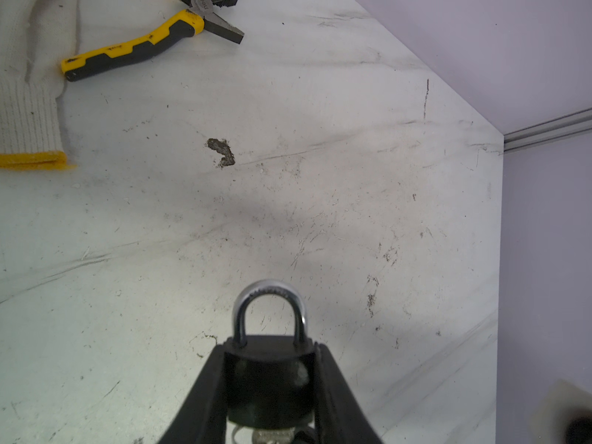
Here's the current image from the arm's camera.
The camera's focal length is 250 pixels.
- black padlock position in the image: column 271, row 377
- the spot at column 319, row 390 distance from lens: 81 mm
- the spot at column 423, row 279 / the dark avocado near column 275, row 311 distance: Not visible
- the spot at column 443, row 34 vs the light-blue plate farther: No light-blue plate visible
